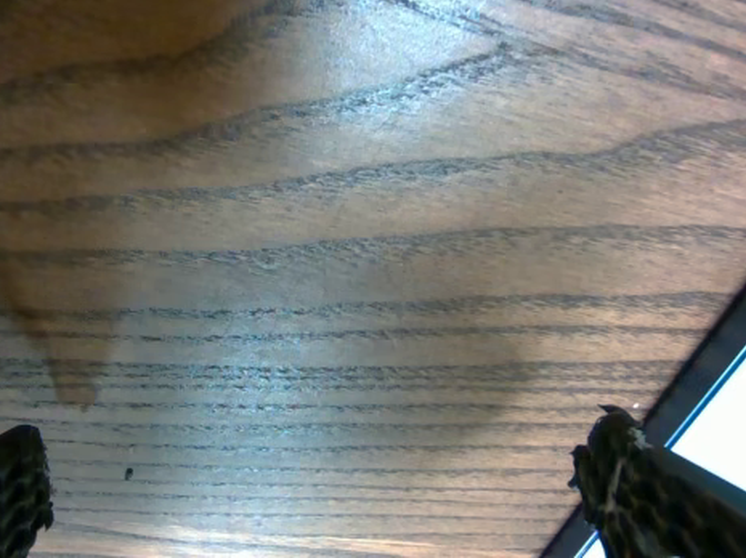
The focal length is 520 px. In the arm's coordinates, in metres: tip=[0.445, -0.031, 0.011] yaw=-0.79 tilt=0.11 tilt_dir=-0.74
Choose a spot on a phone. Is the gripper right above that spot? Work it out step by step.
Phone: at (729, 419)
Going straight down, the gripper lands at: (287, 391)
Offset right in the image ≈ 0.107 m
Offset up in the image ≈ -0.013 m
Image right, in the arm's axes = (cos(yaw), sin(yaw)) = (cos(-0.79), sin(-0.79)) = (0.704, -0.710)
Image up, in the arm's axes = (-sin(yaw), cos(yaw)) = (0.710, 0.704)
Move = offset right × image right + offset up × image up = 0.107 × (0.704, -0.710) + (-0.013) × (0.710, 0.704) = (0.066, -0.085) m
Goal = tip + move = (0.445, -0.031) + (0.066, -0.085) = (0.511, -0.116) m
Distance to move = √(0.066² + (-0.085)²) = 0.108 m
Lined up (within 0.02 m)? 0.108 ≥ 0.02, so no
